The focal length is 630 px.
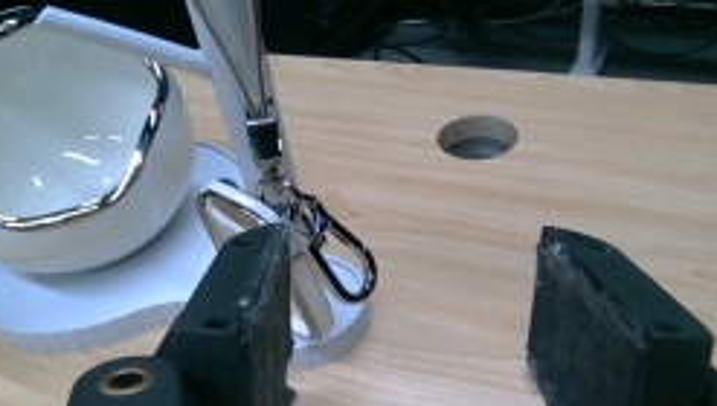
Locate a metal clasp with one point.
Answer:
(323, 236)

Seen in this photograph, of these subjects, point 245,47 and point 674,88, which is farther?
point 674,88

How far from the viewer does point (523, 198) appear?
348 mm

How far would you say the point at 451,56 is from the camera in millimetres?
1861

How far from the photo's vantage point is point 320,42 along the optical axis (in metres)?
1.79

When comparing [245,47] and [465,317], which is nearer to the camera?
[245,47]

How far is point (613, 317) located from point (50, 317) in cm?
30.2

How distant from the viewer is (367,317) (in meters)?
0.29

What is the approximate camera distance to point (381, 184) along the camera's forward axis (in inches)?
14.82

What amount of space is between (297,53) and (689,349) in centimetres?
172.1

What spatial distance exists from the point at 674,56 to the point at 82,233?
1.77 metres

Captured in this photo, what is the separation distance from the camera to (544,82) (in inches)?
17.32

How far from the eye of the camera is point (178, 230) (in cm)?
35.1

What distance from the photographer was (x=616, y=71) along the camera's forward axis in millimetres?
1697

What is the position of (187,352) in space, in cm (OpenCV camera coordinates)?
(-2.0, 1.8, 7.3)

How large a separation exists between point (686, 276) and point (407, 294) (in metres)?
0.13

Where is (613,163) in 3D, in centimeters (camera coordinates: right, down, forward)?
(14.5, -2.2, 36.0)

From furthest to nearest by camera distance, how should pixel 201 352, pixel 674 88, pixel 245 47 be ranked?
pixel 674 88 → pixel 245 47 → pixel 201 352
